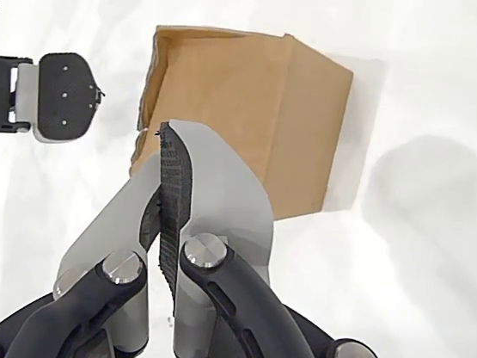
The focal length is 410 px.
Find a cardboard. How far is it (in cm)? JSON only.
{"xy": [267, 93], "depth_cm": 18.2}
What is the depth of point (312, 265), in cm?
23.7
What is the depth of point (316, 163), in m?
0.22
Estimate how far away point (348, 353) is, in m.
0.07
